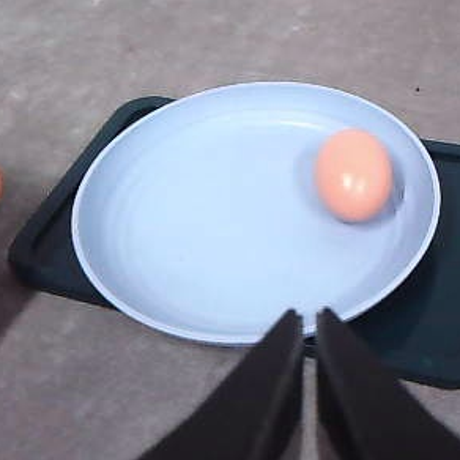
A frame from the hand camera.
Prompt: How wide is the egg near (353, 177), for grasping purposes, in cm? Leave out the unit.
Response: 4.3

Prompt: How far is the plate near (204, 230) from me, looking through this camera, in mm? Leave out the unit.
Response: 401

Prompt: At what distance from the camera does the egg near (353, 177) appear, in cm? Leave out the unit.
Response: 38.1

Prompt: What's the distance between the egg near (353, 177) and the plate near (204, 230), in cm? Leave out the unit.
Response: 9.1

